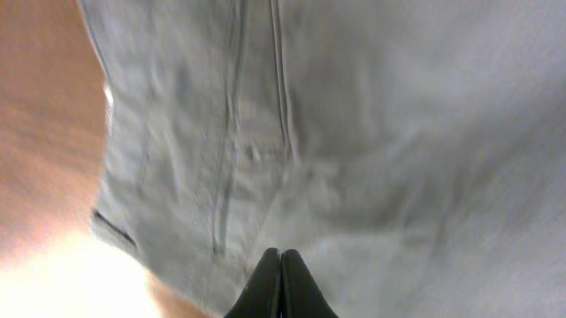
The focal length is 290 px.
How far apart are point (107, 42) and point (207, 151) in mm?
110

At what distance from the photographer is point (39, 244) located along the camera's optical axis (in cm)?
25.8

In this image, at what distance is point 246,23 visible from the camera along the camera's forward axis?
0.498ft

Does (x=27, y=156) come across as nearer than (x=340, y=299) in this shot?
No

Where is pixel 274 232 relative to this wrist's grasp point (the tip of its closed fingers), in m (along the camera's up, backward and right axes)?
(-0.007, -0.067, -0.003)

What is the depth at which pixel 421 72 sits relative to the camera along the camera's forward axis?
4.79 inches

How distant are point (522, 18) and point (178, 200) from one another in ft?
0.630

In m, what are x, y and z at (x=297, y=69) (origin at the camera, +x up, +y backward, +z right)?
(0.044, -0.144, 0.009)

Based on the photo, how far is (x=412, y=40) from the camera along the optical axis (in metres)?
0.122

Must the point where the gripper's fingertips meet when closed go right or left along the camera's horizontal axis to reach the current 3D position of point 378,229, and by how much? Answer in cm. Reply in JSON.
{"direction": "right", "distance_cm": 4.7}

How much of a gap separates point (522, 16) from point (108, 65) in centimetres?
23.0

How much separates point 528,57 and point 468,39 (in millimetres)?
22

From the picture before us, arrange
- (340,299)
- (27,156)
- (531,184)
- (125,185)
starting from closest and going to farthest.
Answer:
(531,184), (340,299), (125,185), (27,156)

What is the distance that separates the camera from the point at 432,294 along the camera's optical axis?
129 millimetres

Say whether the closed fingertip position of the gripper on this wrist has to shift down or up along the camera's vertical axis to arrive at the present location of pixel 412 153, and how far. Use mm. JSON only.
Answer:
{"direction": "up", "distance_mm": 37}

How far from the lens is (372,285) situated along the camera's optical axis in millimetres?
142

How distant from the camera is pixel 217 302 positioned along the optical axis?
0.183 meters

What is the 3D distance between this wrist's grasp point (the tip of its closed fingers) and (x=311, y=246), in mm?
61

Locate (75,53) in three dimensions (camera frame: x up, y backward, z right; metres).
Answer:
(0.078, -0.212, -0.153)

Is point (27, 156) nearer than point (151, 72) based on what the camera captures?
No

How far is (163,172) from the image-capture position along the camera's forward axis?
18.7 cm

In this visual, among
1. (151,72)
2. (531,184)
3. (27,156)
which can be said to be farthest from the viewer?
(27,156)

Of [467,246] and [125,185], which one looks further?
[125,185]

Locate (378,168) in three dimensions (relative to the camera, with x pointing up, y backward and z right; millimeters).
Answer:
(-5, -133, 46)

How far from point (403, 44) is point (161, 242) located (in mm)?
186

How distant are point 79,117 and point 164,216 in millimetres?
106

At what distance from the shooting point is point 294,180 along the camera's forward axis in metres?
0.153
